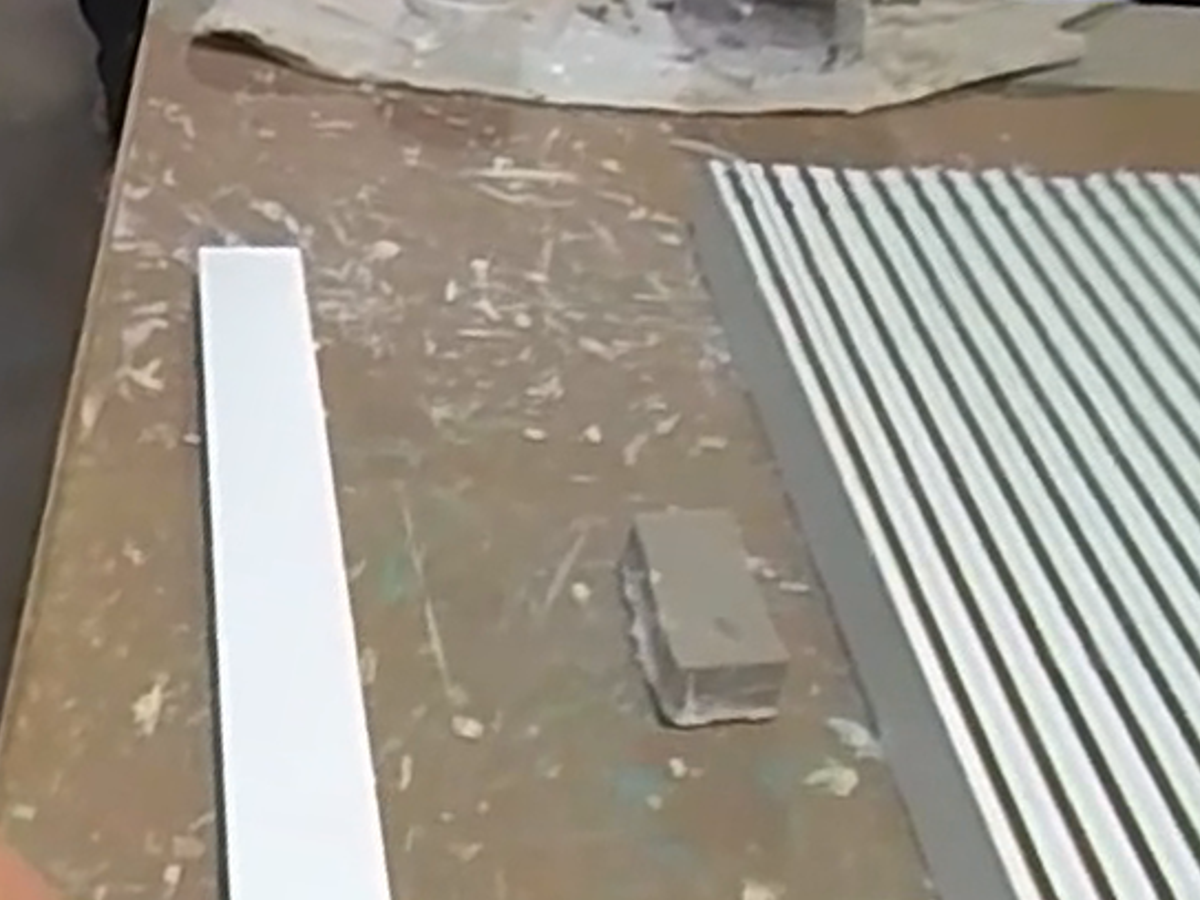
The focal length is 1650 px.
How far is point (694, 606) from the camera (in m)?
0.49
